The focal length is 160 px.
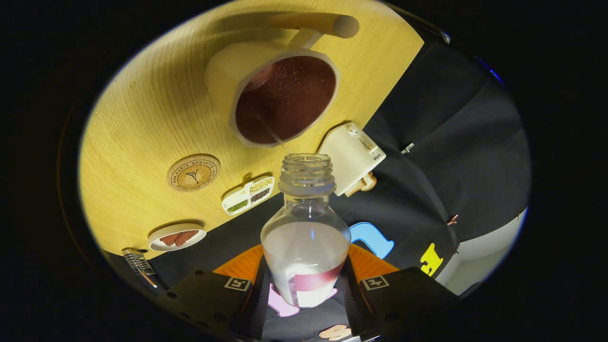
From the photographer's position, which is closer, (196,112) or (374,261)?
(374,261)

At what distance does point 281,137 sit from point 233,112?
0.057m

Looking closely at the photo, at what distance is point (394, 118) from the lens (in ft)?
2.864

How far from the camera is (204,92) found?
0.358ft

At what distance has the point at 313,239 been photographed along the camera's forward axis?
84mm

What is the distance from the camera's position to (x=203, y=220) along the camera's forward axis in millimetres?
317

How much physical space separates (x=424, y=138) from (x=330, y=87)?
1034 mm

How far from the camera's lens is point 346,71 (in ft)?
0.756

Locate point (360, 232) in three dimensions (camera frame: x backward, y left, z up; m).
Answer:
(-0.667, -0.252, -0.301)

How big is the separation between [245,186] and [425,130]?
1061 mm

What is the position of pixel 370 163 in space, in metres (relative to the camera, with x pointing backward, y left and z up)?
(-0.377, -0.161, 0.042)

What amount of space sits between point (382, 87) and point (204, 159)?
22.36 inches

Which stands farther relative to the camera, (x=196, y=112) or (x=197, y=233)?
(x=197, y=233)

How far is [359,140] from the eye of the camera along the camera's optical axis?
40.1 cm

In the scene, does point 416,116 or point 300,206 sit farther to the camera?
point 416,116

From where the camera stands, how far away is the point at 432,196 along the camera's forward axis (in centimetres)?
86.5

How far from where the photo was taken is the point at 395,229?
27.91 inches

